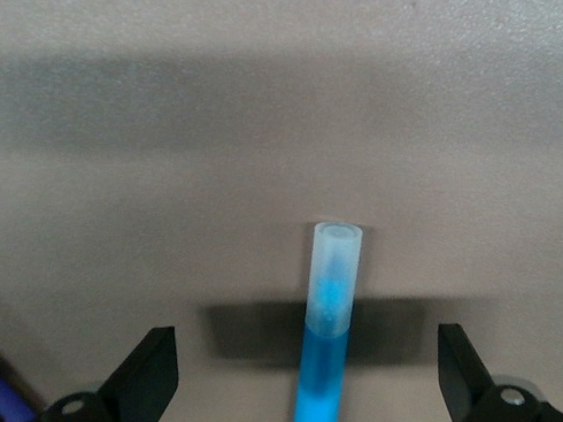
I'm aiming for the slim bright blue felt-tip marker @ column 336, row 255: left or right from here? Right.
